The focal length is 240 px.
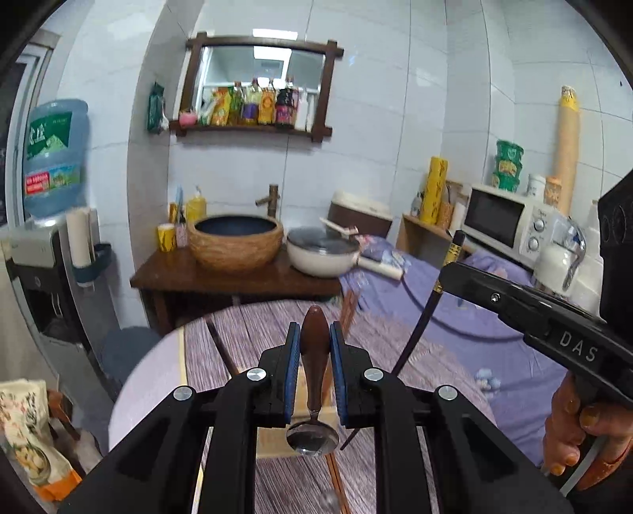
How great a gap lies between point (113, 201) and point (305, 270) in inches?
30.66

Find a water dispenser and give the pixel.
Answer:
(52, 157)

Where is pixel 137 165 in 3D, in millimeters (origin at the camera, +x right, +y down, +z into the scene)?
(-662, -374, 658)

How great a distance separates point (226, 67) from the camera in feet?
2.71

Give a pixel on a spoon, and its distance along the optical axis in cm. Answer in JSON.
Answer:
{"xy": [314, 363], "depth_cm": 11.4}

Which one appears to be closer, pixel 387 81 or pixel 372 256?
pixel 372 256

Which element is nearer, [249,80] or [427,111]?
[249,80]

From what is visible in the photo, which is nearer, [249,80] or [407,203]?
[249,80]

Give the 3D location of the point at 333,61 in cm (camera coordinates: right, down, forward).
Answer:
(8.4, -100.9, 87.9)

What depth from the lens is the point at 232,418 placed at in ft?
0.19

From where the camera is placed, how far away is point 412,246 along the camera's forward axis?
4.588 ft

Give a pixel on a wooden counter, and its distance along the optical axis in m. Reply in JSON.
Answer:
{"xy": [237, 276], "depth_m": 0.832}

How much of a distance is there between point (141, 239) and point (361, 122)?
116.1 centimetres

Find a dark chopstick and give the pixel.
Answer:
(222, 348)

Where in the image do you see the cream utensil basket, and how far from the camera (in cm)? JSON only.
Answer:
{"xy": [276, 439], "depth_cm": 26.4}

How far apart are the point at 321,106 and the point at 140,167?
33.22 inches

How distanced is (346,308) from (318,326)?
0.20 metres

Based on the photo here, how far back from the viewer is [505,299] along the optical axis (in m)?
0.10

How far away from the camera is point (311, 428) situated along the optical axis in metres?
0.11

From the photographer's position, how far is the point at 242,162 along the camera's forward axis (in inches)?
41.30

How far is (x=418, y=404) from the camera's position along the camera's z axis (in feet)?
0.21

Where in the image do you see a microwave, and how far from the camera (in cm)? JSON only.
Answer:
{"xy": [503, 221], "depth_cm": 75.9}

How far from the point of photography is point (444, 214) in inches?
44.41
